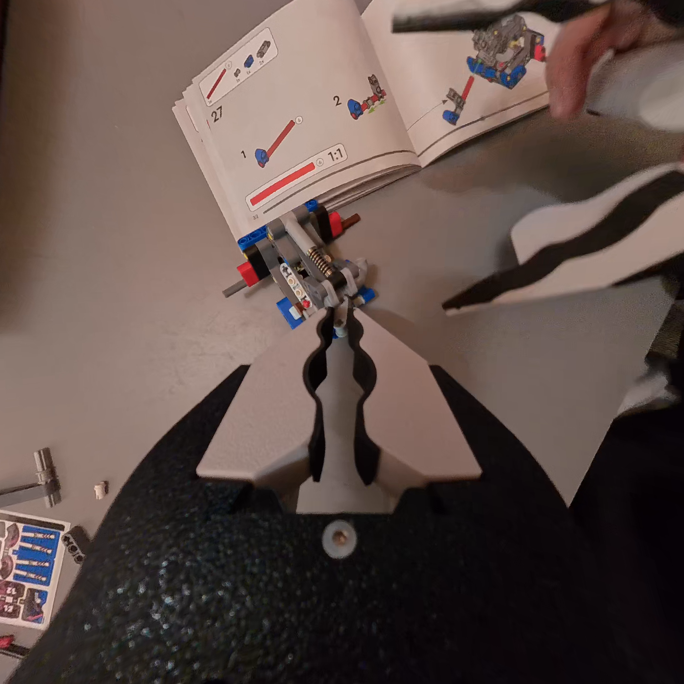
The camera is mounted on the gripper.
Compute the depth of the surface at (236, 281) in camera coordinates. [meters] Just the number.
0.197
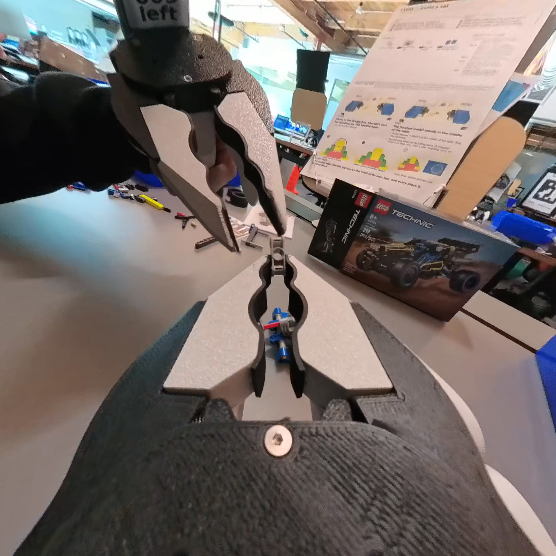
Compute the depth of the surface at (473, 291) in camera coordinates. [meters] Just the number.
0.341
